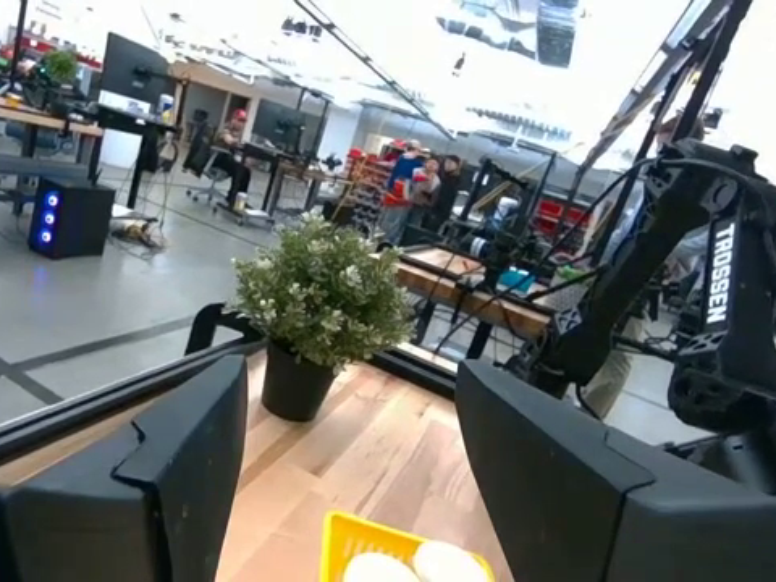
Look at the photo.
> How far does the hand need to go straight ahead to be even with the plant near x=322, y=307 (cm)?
37cm
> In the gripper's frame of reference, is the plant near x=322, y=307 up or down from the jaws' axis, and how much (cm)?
down by 13cm
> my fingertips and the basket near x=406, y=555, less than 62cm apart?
yes
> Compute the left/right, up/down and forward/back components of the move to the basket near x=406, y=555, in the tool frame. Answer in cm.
right by 5cm / down by 22cm / forward by 16cm
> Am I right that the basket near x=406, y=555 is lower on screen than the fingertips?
yes
